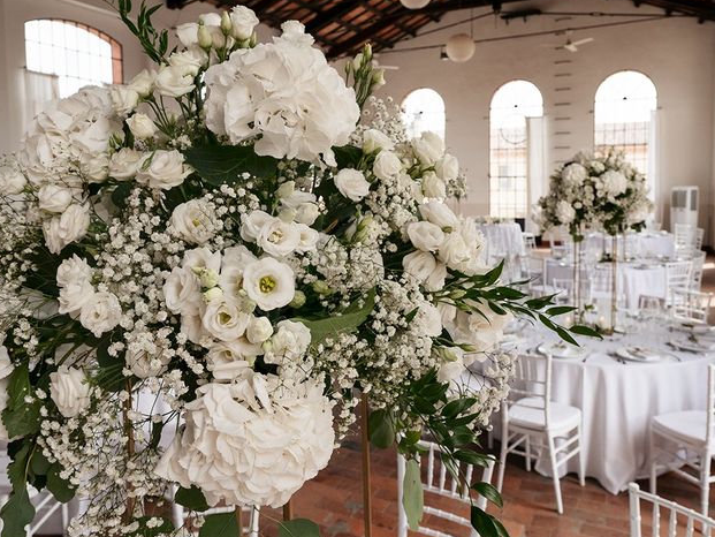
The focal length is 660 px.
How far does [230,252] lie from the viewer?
0.80m

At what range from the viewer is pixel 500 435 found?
469 cm

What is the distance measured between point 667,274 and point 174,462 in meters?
8.42

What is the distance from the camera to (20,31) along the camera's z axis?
954 centimetres

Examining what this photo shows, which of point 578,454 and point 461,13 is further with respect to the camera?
point 461,13

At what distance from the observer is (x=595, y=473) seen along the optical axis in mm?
4199

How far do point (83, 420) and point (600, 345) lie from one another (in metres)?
4.08

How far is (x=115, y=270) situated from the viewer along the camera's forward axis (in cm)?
83

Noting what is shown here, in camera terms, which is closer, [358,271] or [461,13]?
[358,271]

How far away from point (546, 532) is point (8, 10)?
31.9ft

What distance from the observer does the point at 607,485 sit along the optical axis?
4.07 metres

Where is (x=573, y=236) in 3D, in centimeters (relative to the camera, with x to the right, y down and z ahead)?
(152, -22, 463)

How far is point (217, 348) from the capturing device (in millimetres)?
768

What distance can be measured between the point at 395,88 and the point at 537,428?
606 inches

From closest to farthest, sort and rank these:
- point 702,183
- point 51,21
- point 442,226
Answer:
point 442,226 → point 51,21 → point 702,183

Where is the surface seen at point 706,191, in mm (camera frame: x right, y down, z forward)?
(8155, -1790, 15444)

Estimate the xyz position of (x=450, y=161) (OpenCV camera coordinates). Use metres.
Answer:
(0.15, -0.17, 1.03)

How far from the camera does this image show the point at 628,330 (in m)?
4.66

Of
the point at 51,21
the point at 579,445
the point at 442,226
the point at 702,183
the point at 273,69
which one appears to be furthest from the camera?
the point at 702,183

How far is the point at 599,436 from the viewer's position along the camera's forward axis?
4168 millimetres

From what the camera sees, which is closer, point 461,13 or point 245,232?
point 245,232

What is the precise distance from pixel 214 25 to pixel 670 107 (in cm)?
1665

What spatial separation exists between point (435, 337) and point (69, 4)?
36.5 ft
